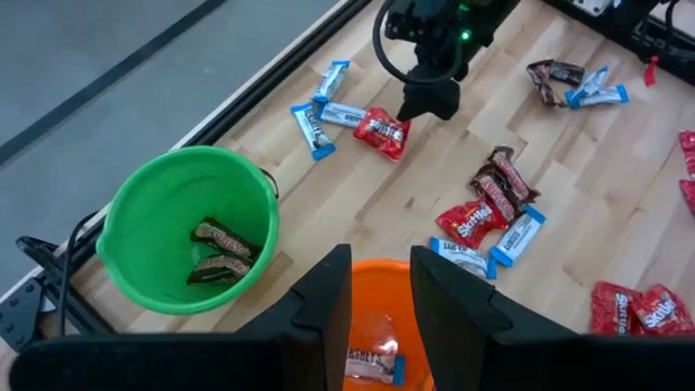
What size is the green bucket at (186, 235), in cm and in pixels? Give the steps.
Real span ≈ 16.7 cm
Edges: (137, 304), (244, 157)
Apparent span = √((244 − 137)² + (304 − 157)²) = 182 px
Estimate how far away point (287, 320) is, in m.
0.062
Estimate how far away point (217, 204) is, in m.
0.443
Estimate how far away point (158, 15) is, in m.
1.667
